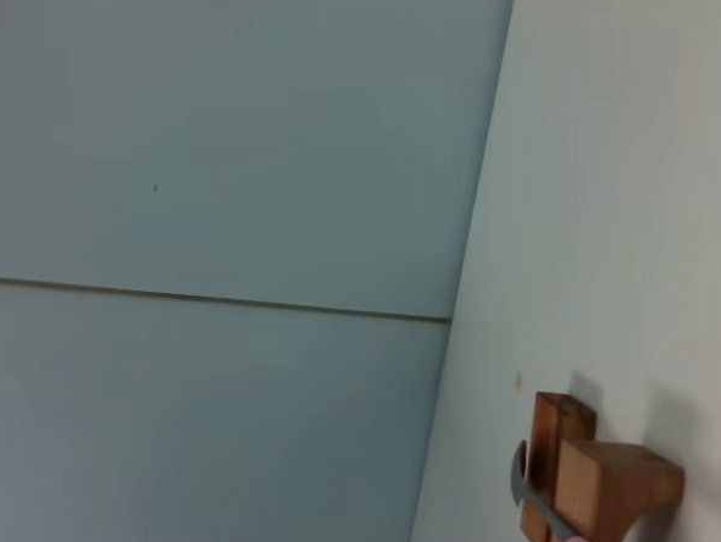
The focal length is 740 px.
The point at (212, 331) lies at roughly 0.59 m from the camera.
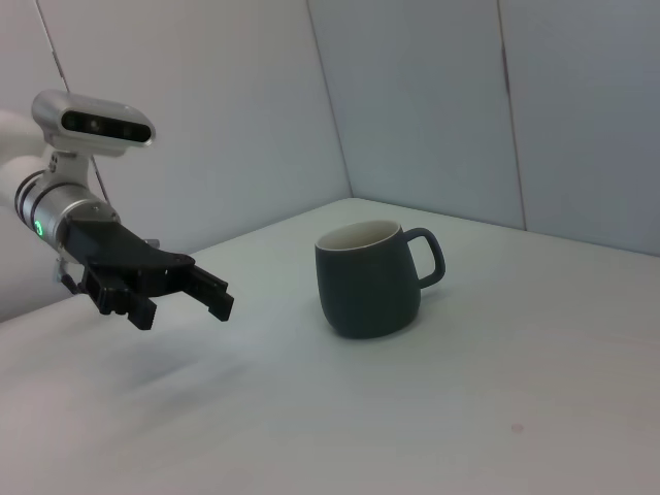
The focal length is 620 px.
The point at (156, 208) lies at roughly 0.94 m from the camera.
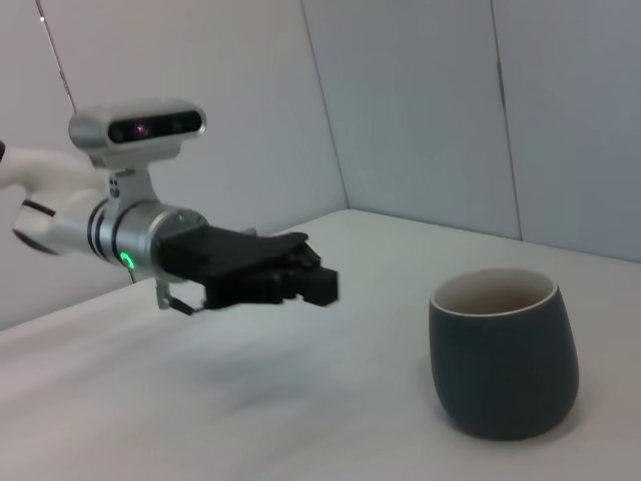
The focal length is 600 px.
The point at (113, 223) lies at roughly 0.48 m from the camera.
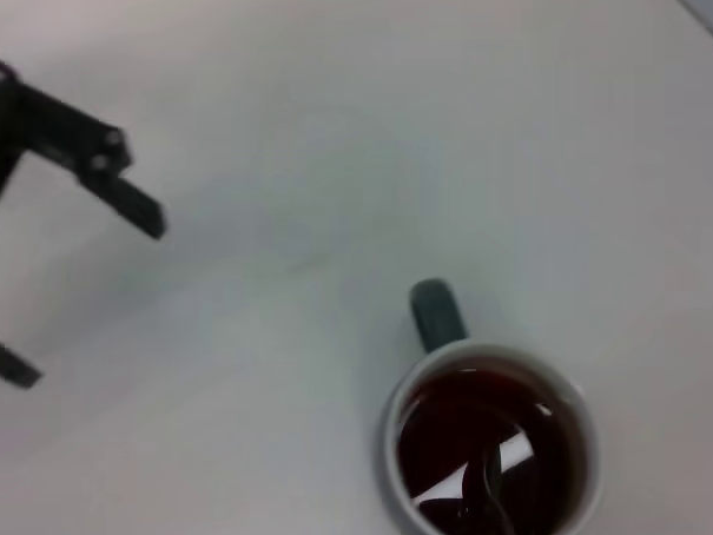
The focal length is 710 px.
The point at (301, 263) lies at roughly 0.38 m from the camera.
